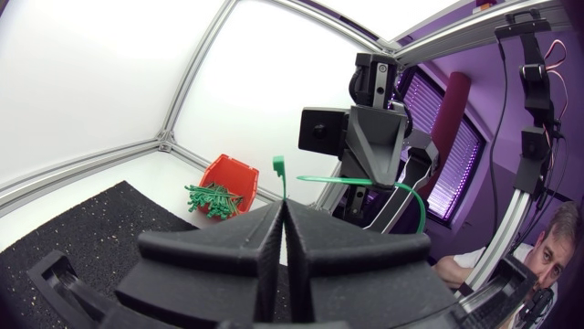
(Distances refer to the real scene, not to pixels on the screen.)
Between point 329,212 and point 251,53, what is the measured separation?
708mm

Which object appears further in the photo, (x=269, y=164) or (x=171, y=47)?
(x=269, y=164)

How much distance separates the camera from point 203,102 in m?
0.771

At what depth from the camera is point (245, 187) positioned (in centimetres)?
69.9

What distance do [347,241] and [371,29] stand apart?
831mm

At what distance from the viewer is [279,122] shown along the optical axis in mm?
790

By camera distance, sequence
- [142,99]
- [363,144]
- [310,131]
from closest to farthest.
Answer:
[363,144] < [310,131] < [142,99]

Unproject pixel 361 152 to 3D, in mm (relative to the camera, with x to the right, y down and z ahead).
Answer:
(50, 2, 127)

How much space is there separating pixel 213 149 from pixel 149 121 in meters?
0.287

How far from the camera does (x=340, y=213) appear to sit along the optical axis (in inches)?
48.77

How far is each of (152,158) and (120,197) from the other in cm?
31.0

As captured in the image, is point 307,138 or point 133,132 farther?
point 133,132

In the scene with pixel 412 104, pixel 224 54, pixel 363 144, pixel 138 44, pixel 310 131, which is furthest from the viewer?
pixel 412 104

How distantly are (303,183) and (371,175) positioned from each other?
736 millimetres

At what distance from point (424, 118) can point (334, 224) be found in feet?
10.539

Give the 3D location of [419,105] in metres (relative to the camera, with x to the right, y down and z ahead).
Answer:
(1.950, -0.628, 2.469)

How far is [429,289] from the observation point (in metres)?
0.027

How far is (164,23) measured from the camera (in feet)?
1.453

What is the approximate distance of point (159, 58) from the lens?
516 mm

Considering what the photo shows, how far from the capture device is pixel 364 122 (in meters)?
0.156

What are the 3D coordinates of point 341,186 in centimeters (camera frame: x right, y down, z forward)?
(23.4, 15.1, 80.2)

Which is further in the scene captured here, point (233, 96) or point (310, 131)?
point (233, 96)

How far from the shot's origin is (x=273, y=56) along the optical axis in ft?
2.449
